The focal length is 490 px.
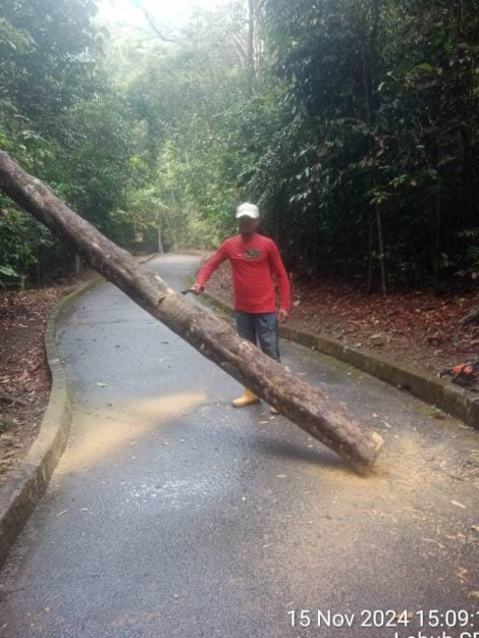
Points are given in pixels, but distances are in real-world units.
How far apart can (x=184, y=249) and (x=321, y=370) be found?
3802cm

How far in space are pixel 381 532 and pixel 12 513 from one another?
2.19m

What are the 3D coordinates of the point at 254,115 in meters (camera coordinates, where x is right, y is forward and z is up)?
(0.36, 12.24, 5.02)

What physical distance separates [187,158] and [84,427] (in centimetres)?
2406

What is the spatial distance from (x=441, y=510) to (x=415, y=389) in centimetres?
226

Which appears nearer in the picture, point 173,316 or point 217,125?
point 173,316

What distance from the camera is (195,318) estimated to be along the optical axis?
454cm

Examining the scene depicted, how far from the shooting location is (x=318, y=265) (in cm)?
1123

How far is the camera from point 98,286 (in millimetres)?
17987

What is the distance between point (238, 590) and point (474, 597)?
1.11 m

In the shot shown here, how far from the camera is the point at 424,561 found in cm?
259

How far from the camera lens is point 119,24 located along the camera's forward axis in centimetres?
1713

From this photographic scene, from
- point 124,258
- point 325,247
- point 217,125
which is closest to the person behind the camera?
point 124,258

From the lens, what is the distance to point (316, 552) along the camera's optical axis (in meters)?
2.69

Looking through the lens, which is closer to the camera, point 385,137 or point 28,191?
point 28,191

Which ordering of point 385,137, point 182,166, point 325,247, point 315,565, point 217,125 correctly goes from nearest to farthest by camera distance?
point 315,565 → point 385,137 → point 325,247 → point 217,125 → point 182,166

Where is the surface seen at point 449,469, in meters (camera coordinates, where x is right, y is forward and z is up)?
(1.53, 3.57, -1.09)

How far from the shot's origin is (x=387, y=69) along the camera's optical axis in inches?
314

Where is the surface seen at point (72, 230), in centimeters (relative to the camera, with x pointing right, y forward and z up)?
(-179, 531, 95)

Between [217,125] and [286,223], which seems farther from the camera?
[217,125]

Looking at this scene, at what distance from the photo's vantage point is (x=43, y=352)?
759cm

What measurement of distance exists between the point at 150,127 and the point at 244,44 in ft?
20.1

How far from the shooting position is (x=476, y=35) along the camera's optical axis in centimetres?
666
